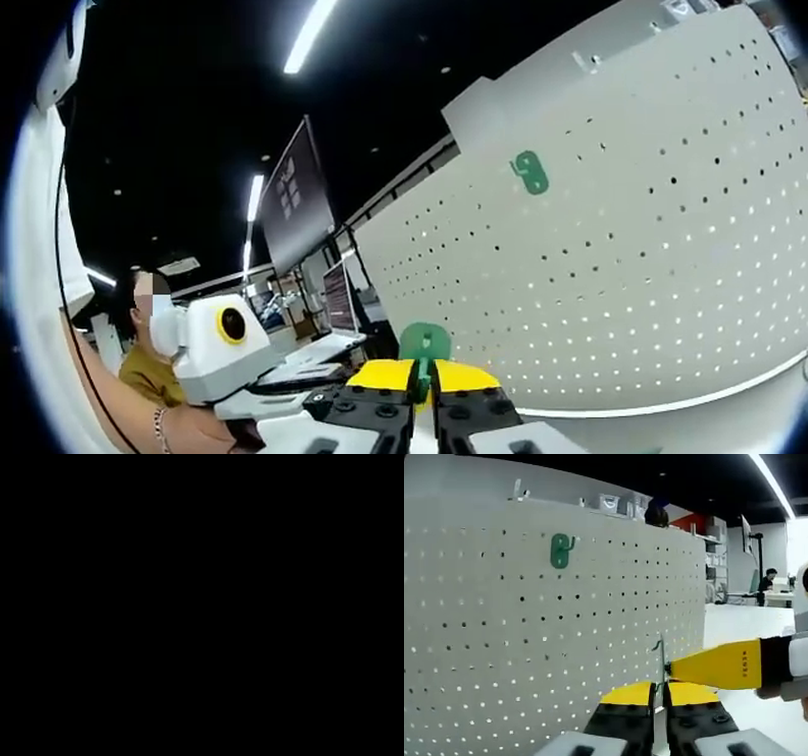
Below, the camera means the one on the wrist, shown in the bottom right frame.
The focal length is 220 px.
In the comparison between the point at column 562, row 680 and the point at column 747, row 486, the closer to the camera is the point at column 562, row 680.
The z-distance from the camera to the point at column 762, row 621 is 1078 millimetres.
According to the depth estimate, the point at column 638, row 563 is 344 millimetres from the camera.
